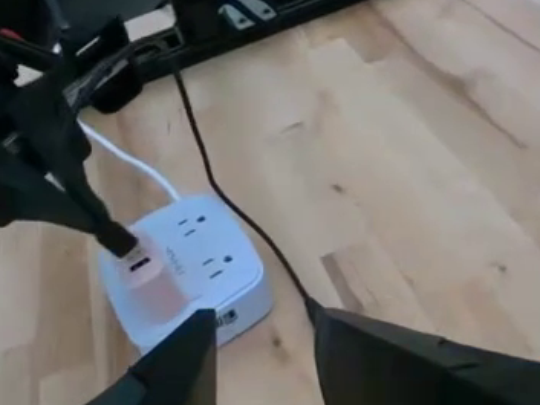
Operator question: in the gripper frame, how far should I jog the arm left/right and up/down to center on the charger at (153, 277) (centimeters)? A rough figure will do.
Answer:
5 to the left, 6 down
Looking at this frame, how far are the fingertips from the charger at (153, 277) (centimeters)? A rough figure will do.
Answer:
18
